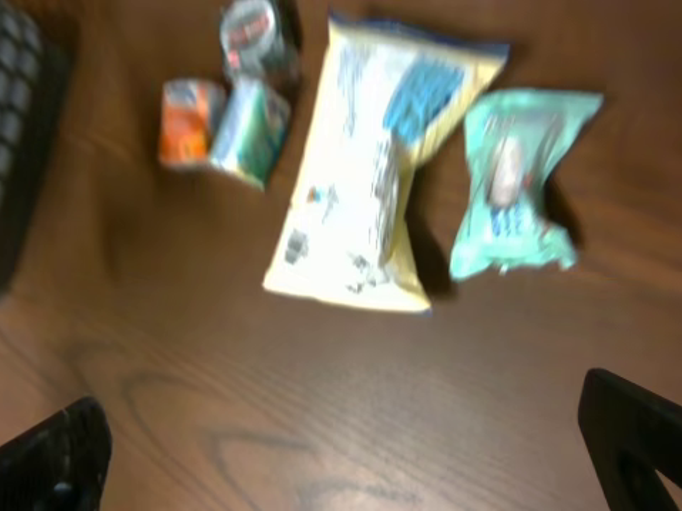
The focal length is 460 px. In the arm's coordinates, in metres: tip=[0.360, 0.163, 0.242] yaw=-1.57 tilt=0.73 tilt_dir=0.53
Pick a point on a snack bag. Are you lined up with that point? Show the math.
Snack bag: pixel (405, 78)
Spot straight below the gripper: (478, 366)
Error right in the image ~ -0.026 m
Error up in the image ~ 0.178 m
Image right, in the arm's axes = (cos(yaw), sin(yaw)) = (cos(-1.57), sin(-1.57)) = (0.001, -1.000)
Image up, in the arm's axes = (-sin(yaw), cos(yaw)) = (1.000, 0.001)
Move = error right * image right + error up * image up = -0.026 * (0.001, -1.000) + 0.178 * (1.000, 0.001) = (0.178, 0.026) m
Target = tip + move = (0.360, 0.163) + (0.178, 0.026) = (0.538, 0.189) m
Length of the move = sqrt(0.178**2 + 0.026**2) = 0.180 m
Lined up (within 0.02 m)? 0.180 >= 0.02, so no
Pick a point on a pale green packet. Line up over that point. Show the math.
Pale green packet: pixel (524, 121)
Spot straight below the gripper: (478, 366)
Error right in the image ~ 0.041 m
Error up in the image ~ 0.149 m
Image right, in the arm's axes = (cos(yaw), sin(yaw)) = (cos(-1.57), sin(-1.57)) = (0.001, -1.000)
Image up, in the arm's axes = (-sin(yaw), cos(yaw)) = (1.000, 0.001)
Move = error right * image right + error up * image up = 0.041 * (0.001, -1.000) + 0.149 * (1.000, 0.001) = (0.149, -0.041) m
Target = tip + move = (0.360, 0.163) + (0.149, -0.041) = (0.509, 0.122) m
Length of the move = sqrt(0.149**2 + (-0.041)**2) = 0.155 m
Lined up already (within 0.02 m)? 0.155 >= 0.02, so no
